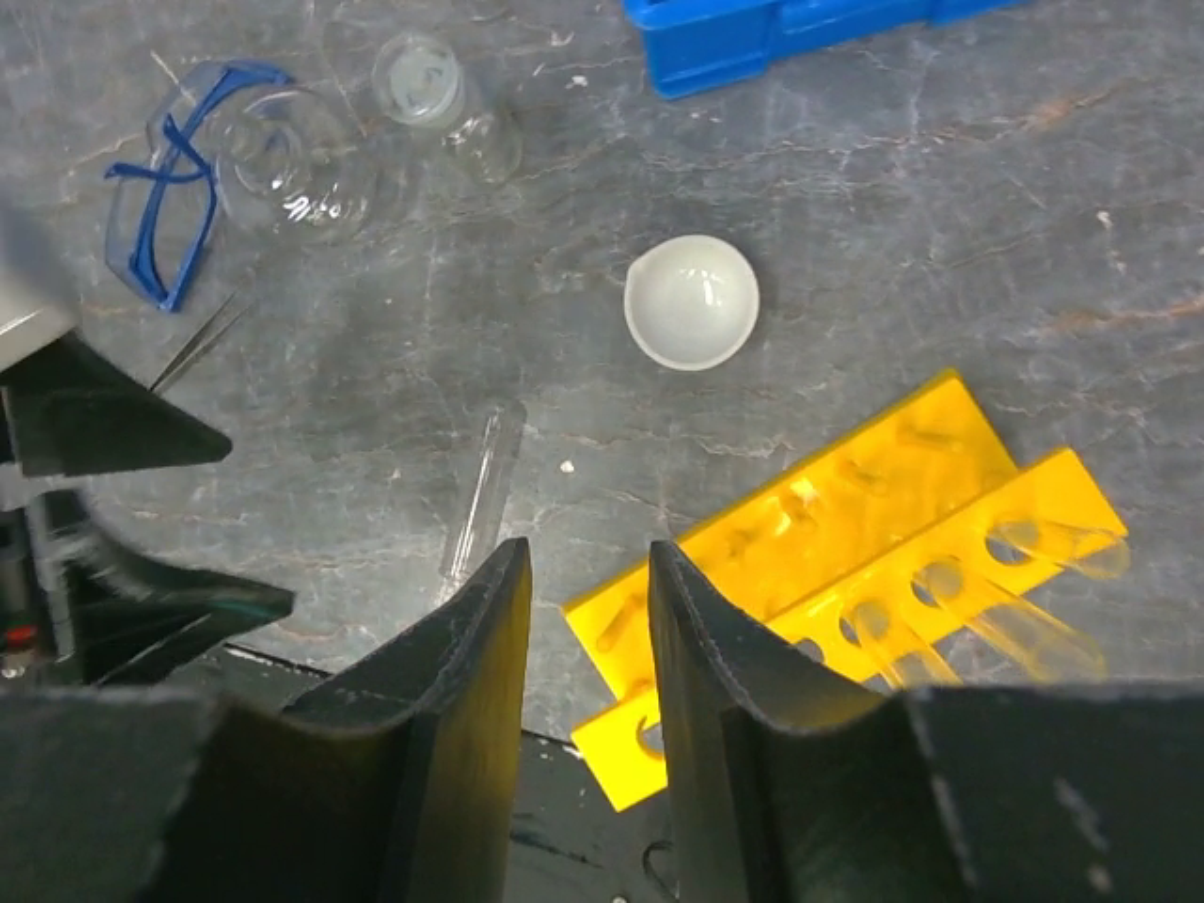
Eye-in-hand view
Carrying the small white domed dish near (691, 296) to the test tube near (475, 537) means a horizontal move to the left in the frame.
Sliding the small white domed dish near (691, 296) over to the test tube would move it in the image in this vertical direction: down.
